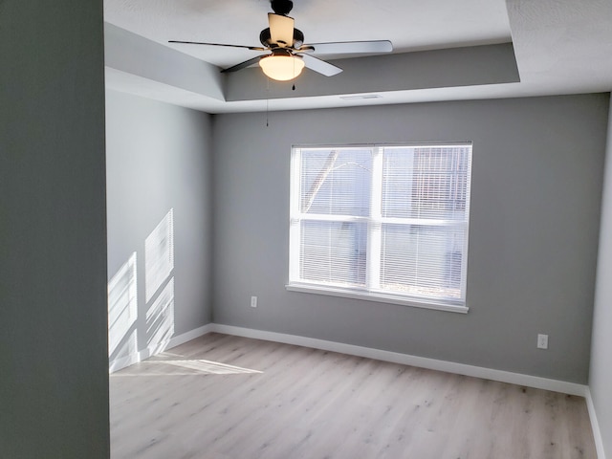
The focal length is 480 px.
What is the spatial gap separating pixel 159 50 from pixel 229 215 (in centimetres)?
211

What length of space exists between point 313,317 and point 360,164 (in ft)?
5.35

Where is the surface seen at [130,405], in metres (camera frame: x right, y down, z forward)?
(-1.31, 1.31, 3.57)

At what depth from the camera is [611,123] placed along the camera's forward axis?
3404 millimetres

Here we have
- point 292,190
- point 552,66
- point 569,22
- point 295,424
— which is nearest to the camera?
point 569,22

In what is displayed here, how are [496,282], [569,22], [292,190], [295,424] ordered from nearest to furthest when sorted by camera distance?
[569,22]
[295,424]
[496,282]
[292,190]

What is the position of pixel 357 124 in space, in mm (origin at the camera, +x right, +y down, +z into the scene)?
(491, -1004, 4598)

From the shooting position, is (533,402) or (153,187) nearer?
(533,402)

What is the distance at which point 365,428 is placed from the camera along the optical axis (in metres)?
3.29

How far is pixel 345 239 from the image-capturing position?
15.8 feet

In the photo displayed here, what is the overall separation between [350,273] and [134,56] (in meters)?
2.74

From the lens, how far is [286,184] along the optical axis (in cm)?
501

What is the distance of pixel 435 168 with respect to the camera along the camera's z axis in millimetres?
4336

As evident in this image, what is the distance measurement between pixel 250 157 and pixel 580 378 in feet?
12.0

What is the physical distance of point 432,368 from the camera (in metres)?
4.38

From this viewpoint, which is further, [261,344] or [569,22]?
[261,344]

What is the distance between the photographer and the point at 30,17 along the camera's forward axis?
0.87 m

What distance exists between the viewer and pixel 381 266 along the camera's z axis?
15.3 feet

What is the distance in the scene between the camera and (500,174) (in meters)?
4.04

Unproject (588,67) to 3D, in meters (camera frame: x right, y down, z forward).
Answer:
(1.66, -0.95, 2.81)

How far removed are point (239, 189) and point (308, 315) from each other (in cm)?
155

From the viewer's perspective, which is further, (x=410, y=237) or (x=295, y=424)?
(x=410, y=237)

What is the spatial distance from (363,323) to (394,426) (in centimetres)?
142
